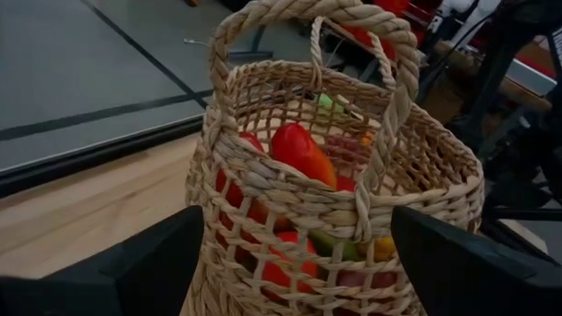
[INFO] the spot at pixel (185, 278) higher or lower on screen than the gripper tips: lower
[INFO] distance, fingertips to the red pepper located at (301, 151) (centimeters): 25.2
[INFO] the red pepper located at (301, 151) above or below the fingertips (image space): above
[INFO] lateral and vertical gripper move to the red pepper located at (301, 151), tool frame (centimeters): right: 2.1 and down: 4.8
